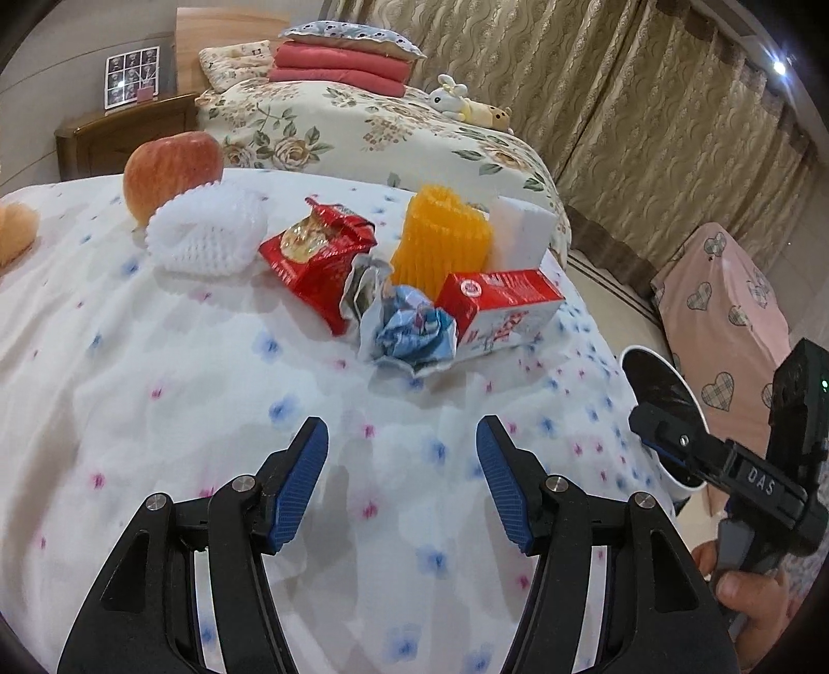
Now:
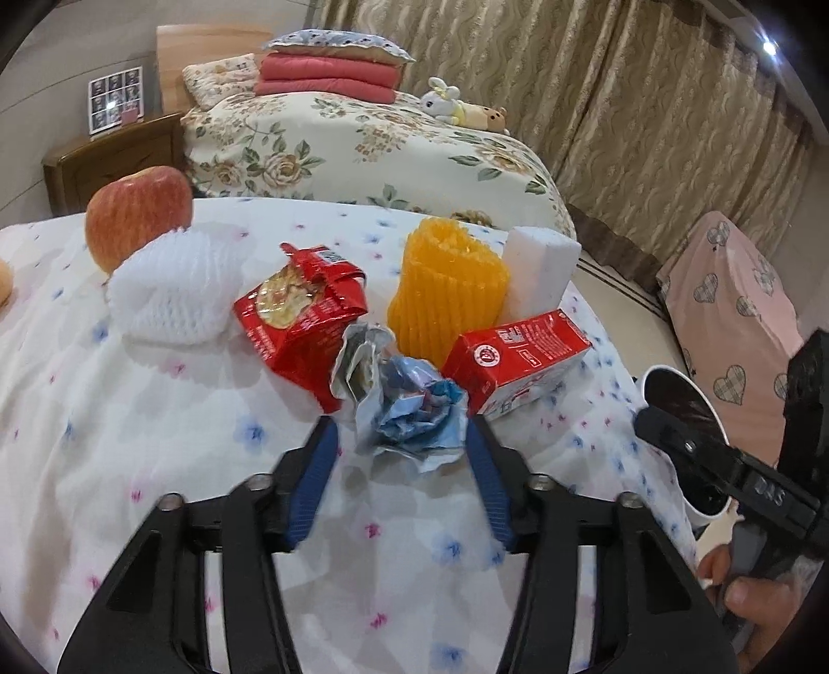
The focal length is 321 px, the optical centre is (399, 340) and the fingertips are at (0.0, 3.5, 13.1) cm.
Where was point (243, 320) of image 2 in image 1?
[268, 257]
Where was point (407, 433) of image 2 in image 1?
[403, 344]
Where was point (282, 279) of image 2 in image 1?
[303, 227]
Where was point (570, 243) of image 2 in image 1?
[547, 213]
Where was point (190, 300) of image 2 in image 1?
[225, 236]
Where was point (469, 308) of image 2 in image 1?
[458, 255]
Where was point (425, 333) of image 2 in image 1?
[421, 274]
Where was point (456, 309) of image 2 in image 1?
[448, 255]
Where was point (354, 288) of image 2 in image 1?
[366, 231]
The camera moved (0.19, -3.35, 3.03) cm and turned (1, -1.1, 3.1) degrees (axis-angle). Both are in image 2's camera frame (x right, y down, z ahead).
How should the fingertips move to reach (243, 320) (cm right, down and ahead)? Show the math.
Match in image 1: (268, 257)
Lens distortion: too large to triangulate
Depth ≈ 15.4 cm
Right of the camera ≈ -8.2 cm
Down from the camera ≈ -1.1 cm
From the fingertips = (right, down, depth) - fingertips = (-8.2, -1.1, 15.4) - (0.0, 3.5, 13.1) = (-8.2, -4.6, 2.3) cm
Between the fingers? no
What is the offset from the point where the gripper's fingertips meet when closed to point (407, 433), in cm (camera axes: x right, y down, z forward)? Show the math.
Match in image 1: (403, 344)
Lens distortion: small
Without the rotation = (403, 344) rotated by (-1, 1.1, -3.1) degrees = (410, 349)
Shift in y = 349 - 433 = -84 px
Pixels from centre = 349 - 340 = 9 px
Depth = (focal length · move down - pixels from centre · move ahead) / shift = (321 · (-3.35) - 9 · 3.03) / (-84) = (-1075.35 - 27.27) / (-84) = -1102.62 / (-84) = 13.1 cm
Right of the camera = (x - centre x) · depth / focal length = (407 - 399) · 13.1 / 321 = 0.3 cm
Down from the camera = (y - centre y) · depth / focal length = (433 - 340) · 13.1 / 321 = 3.8 cm
From the fingertips = (right, down, depth) - fingertips = (0.3, 3.8, 13.1) - (0.0, 3.5, 13.1) = (0.3, 0.3, 0.0) cm
Between the fingers? yes
